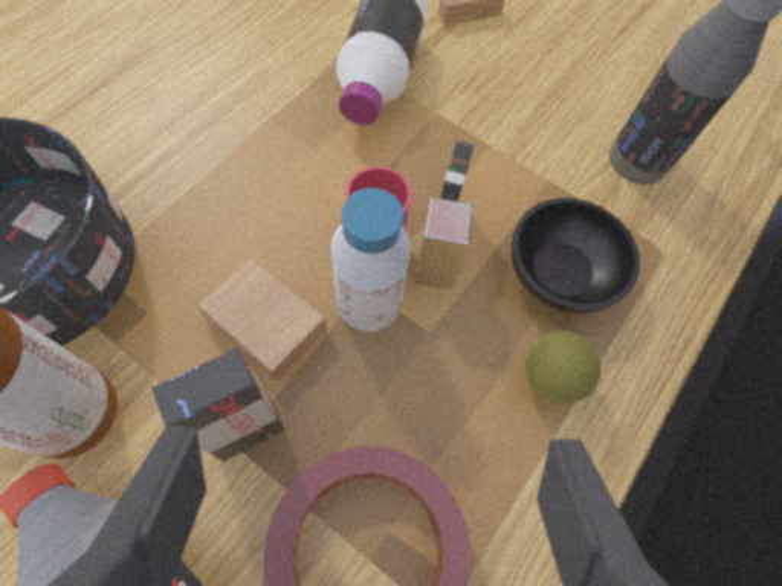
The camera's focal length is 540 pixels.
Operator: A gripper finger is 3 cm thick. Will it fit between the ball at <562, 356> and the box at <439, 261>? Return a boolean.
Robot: True
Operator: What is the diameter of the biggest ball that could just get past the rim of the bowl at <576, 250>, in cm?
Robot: 7 cm
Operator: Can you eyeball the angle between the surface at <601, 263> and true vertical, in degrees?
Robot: 58 degrees
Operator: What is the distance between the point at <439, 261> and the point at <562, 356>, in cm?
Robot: 9 cm
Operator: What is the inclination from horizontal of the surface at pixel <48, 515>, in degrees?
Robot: 32 degrees
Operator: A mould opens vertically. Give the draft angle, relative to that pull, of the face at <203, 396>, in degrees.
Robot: 89 degrees
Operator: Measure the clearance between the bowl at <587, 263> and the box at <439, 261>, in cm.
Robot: 3 cm
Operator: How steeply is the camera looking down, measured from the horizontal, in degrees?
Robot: 65 degrees
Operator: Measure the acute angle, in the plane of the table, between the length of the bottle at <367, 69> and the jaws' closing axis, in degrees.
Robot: 78 degrees
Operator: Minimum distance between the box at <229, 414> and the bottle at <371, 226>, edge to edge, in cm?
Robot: 7 cm
